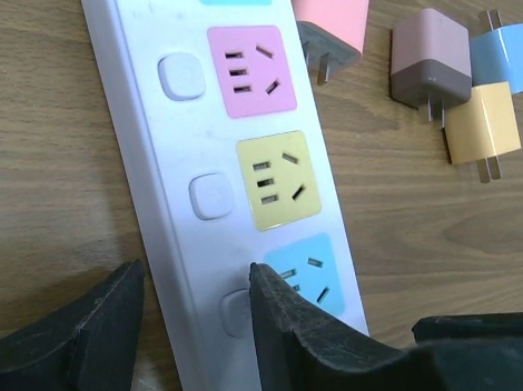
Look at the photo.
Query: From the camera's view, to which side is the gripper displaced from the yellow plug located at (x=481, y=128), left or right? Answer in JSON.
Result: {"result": "left"}
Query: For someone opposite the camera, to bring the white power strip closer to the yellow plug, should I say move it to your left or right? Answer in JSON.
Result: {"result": "left"}
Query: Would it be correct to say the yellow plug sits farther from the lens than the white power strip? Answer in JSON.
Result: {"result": "yes"}
